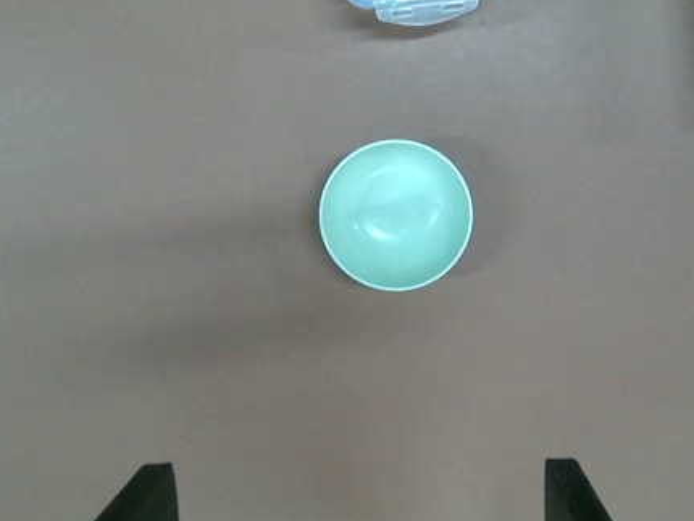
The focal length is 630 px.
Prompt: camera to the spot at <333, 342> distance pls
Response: 62.4 cm

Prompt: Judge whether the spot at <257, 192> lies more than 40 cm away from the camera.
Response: yes

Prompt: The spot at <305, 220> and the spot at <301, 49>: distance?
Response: 15.6 cm

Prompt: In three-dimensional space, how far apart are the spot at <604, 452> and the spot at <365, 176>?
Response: 37.3 cm

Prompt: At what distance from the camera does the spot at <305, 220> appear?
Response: 59.9 cm

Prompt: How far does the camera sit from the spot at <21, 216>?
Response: 62.3 cm

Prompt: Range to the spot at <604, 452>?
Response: 62.3 cm

